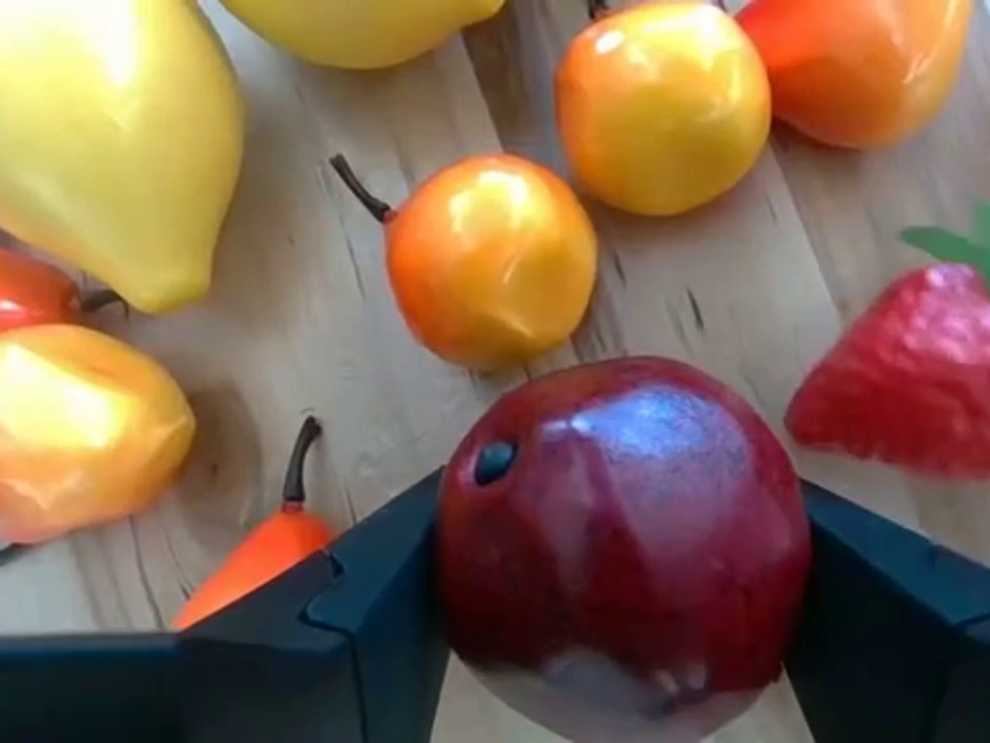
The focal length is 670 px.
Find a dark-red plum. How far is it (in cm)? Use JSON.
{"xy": [623, 541], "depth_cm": 6.8}
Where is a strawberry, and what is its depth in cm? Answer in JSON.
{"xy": [941, 382], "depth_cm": 8.8}
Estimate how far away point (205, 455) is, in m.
0.115
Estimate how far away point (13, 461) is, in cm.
8.9
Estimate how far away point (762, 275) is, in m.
0.112
